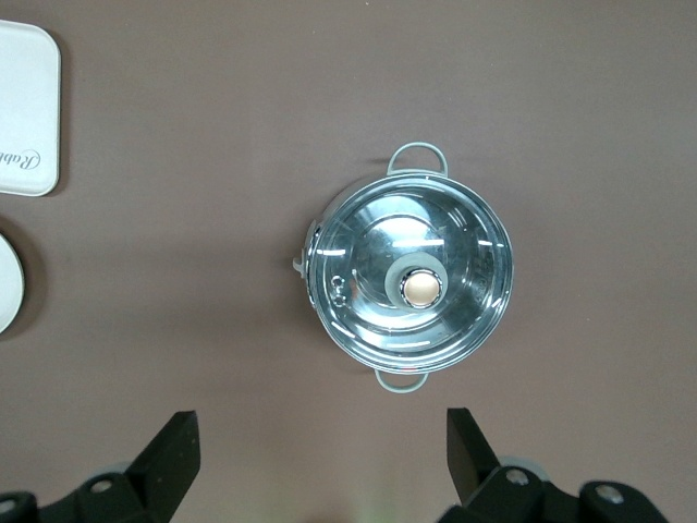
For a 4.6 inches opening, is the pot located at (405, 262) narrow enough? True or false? False.
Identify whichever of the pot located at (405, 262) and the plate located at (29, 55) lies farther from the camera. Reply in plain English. Checking the pot located at (405, 262) against the plate located at (29, 55), the farther from the camera turns out to be the plate.
